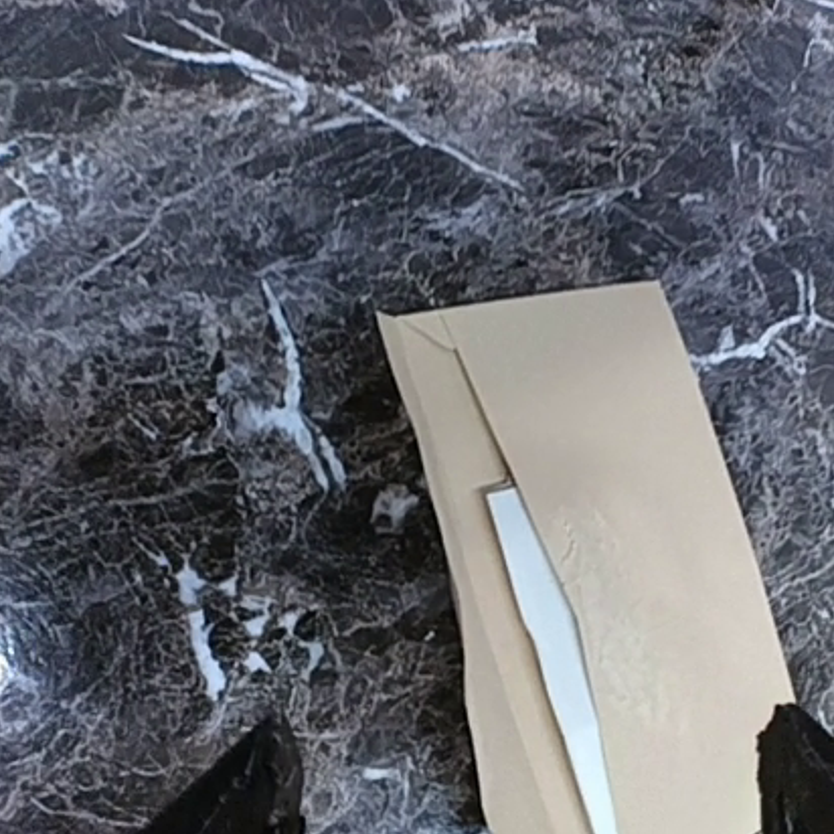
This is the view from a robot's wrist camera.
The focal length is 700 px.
**If the robot grabbed at the view's centre and missed the envelope, on which side of the envelope did that attempt land, right or left?**
Left

**Which side edge, left or right, would the envelope leave the frame through if it took the shortest horizontal path out?**
Right

